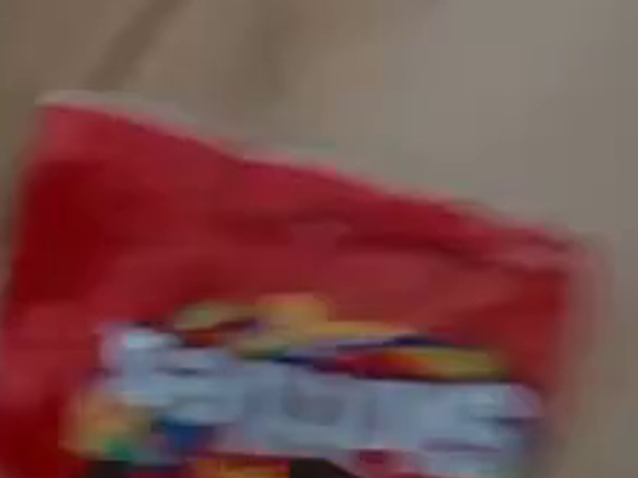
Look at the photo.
Straight-line distance, the spot at (343, 126) to the glossy red candy packet at (279, 378), in metres? Leave out the unit. 0.039
Estimate how far from the lens the glossy red candy packet at (279, 378) is. I need it in metres. Leave out the unit. 0.130
i need the depth for the spot at (343, 126)
I need it in metres. Leave out the unit. 0.144
The spot at (210, 172) closer than 0.3 meters to the lens? Yes or no? Yes
distance from camera to the spot at (268, 7), in metres? Leave out the unit. 0.143
